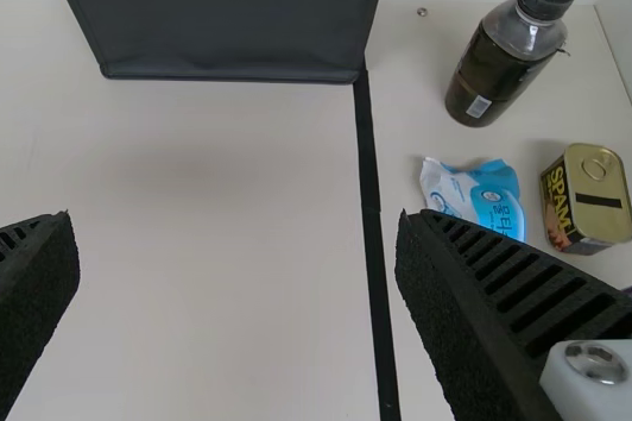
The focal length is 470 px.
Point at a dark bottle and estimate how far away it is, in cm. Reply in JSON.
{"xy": [509, 52], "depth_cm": 42.7}
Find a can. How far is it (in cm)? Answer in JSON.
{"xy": [588, 200], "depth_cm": 44.2}
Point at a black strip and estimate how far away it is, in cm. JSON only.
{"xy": [374, 232], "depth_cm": 47.0}
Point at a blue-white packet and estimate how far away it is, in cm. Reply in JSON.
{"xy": [479, 198], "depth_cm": 42.9}
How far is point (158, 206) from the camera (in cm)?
47.6
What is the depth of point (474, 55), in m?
0.462
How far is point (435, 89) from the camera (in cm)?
55.1
